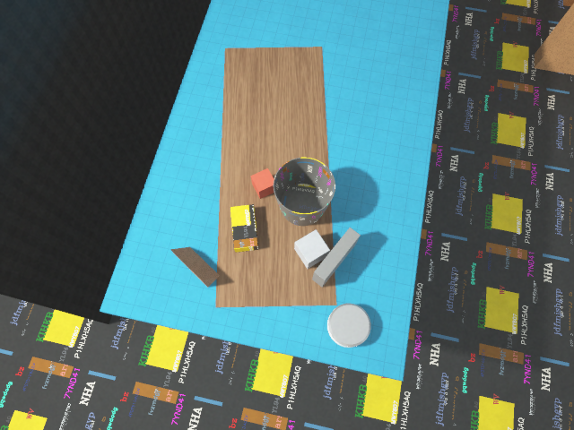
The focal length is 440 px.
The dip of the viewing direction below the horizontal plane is 70 degrees.
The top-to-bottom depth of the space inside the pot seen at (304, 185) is 0.104 meters.
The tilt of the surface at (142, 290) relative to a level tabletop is 0 degrees.
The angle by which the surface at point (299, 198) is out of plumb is 90 degrees.
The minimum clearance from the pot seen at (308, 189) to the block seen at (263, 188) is 0.012 meters.
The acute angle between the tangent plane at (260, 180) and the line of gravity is 89 degrees.
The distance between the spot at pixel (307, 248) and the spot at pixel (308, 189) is 0.159 meters.
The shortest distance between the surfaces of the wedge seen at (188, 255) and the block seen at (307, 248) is 0.171 meters.
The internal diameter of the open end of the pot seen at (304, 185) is 0.123 meters.
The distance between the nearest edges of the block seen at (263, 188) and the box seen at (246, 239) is 0.027 meters.
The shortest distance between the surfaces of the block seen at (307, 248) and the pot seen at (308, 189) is 0.022 meters.
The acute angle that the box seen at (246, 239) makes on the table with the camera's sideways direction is 83 degrees.
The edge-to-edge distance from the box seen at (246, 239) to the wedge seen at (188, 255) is 0.059 meters.
